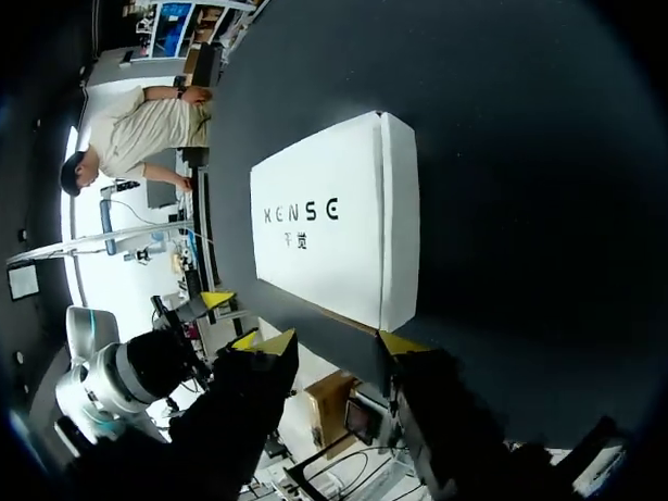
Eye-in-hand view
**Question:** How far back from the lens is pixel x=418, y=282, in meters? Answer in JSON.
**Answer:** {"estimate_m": 0.155}

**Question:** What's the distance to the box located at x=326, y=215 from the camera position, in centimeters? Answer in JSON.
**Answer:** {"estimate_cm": 14.7}

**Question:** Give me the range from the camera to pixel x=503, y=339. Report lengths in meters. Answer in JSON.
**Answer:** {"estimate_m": 0.108}

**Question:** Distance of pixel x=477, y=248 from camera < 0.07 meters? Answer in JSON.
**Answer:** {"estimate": false}

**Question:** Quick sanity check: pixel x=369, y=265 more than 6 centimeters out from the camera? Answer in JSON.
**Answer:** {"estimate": true}

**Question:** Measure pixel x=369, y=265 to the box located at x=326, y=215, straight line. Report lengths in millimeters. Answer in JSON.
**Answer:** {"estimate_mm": 45}

